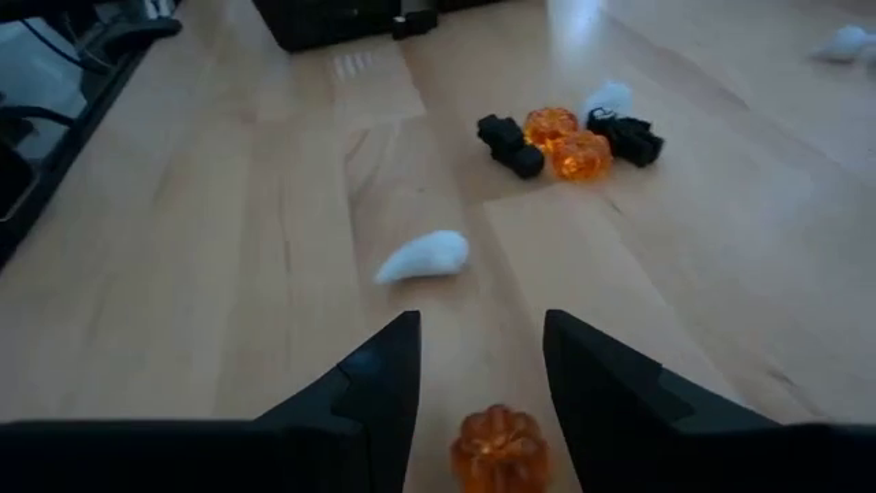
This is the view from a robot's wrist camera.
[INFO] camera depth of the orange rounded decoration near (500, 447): 3.8 inches
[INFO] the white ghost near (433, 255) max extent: 1.1 inches
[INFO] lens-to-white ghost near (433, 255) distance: 5.9 inches
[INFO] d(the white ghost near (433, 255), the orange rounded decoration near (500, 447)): 2.7 inches
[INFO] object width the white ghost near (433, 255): 0.5 inches
